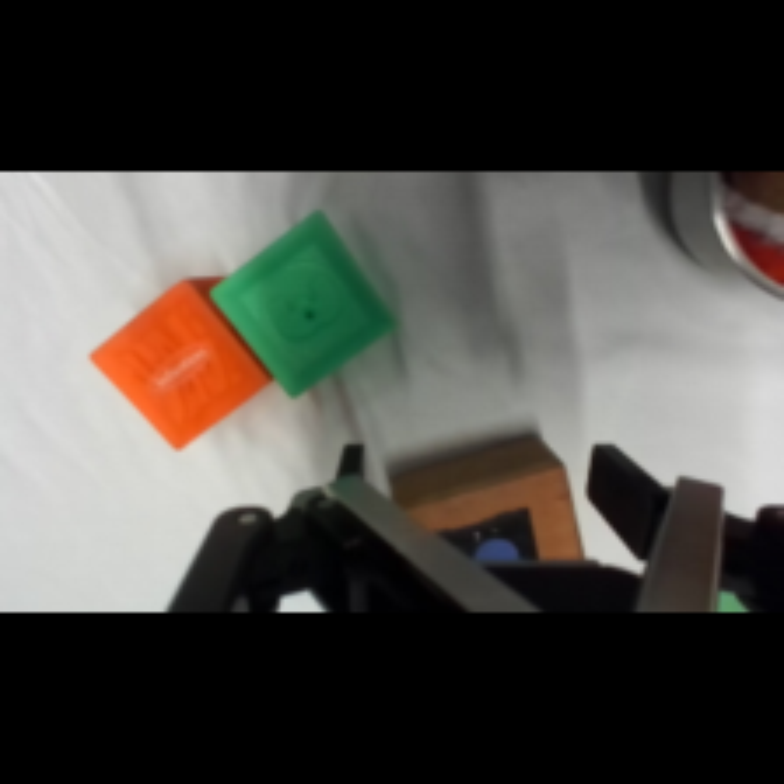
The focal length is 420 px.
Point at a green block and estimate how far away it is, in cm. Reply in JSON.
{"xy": [302, 302], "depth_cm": 16.3}
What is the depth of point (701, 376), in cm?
22.8
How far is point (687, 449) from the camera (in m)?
0.239
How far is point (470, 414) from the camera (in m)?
0.234
